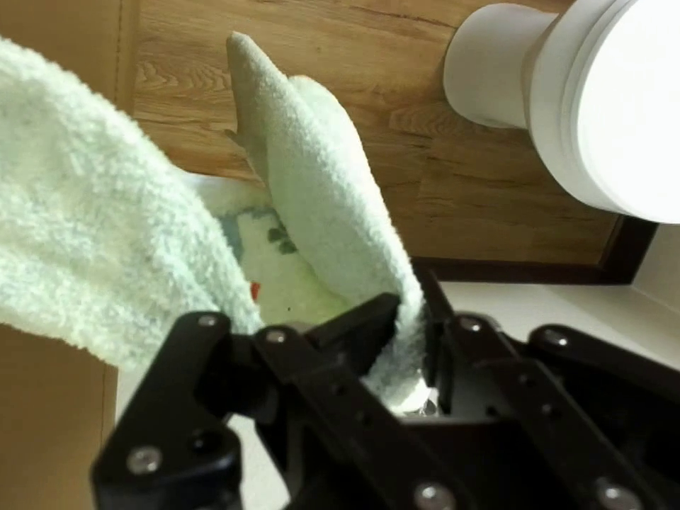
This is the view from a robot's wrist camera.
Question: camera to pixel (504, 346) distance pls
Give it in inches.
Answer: 4.8in

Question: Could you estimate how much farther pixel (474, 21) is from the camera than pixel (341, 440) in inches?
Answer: 36.8in

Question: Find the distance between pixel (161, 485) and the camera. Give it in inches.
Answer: 3.1in

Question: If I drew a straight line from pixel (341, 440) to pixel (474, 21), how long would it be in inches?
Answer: 42.5in

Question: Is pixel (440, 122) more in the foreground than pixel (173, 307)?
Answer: No

